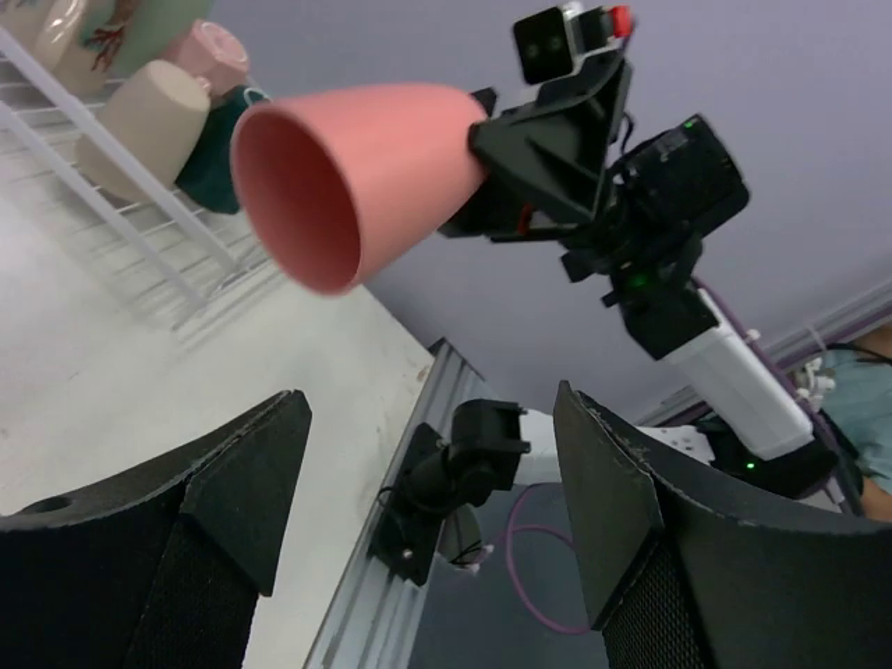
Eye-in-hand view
The red cup — how wide is it in reality (cm)?

About 7.1 centimetres

What depth does the camera see the dark green mug at (cm)?

About 52.6 centimetres

what is distance of the red cup to the camera
I need it in cm.

About 18.4 centimetres

